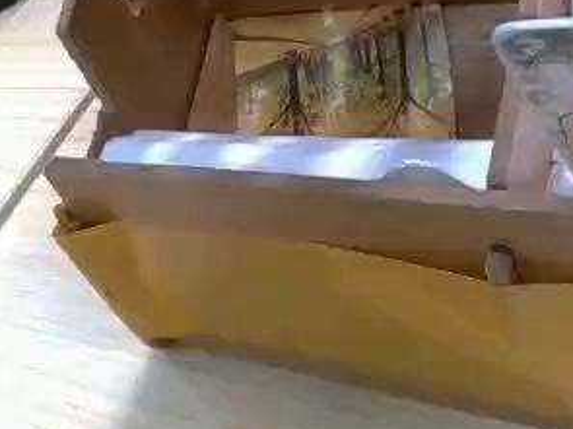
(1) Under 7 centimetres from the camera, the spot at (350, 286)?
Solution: No.
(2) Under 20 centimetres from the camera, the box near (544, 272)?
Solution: Yes.
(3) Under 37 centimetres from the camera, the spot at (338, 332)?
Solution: Yes.
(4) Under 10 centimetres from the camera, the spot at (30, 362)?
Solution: No.
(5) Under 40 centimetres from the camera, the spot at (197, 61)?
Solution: Yes.
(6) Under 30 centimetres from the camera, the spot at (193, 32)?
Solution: Yes.
